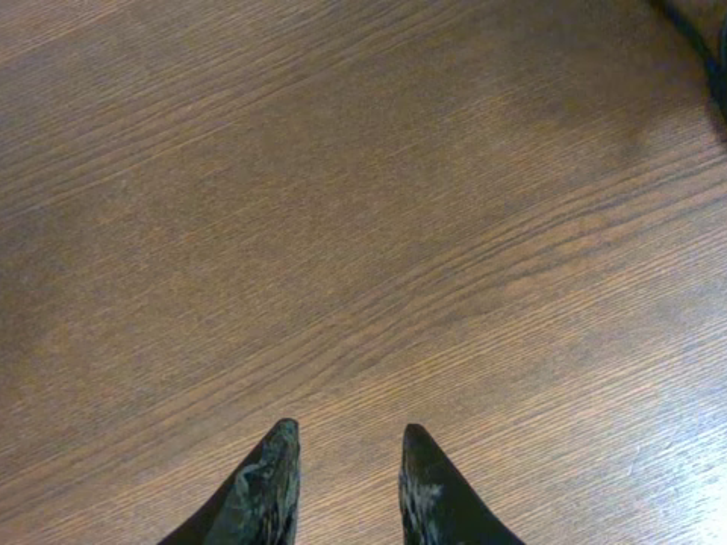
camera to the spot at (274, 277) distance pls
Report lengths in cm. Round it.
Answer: 29
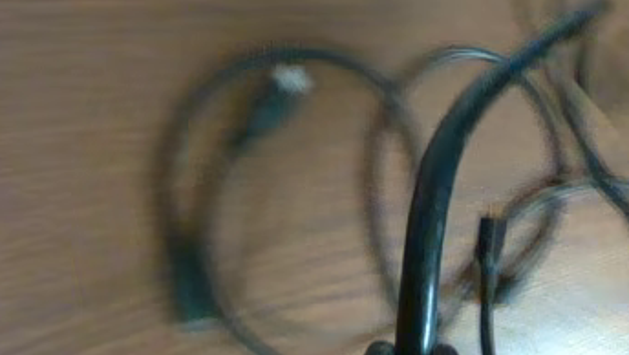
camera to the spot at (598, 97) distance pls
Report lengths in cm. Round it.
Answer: 39
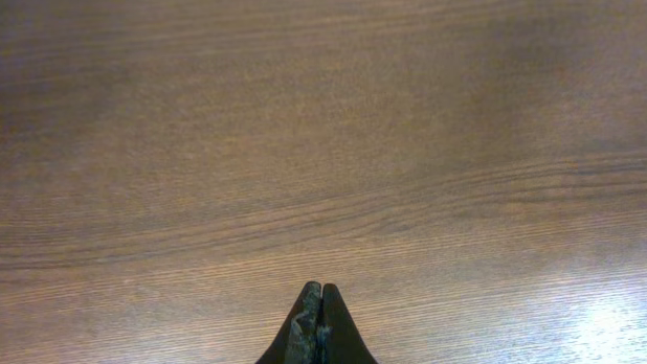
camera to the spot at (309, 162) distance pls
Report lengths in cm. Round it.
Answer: 29
